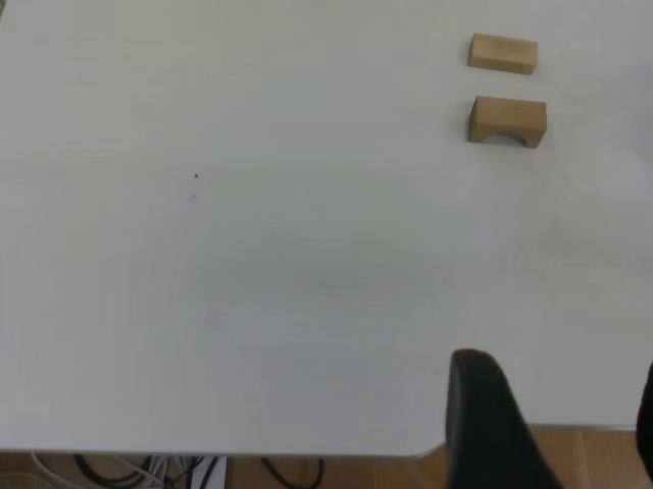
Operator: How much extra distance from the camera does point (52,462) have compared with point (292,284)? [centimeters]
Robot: About 81.9 cm
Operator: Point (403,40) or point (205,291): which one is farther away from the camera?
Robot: Point (403,40)
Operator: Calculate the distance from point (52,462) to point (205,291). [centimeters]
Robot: About 103.9 cm
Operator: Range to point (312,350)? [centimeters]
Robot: About 47.6 cm
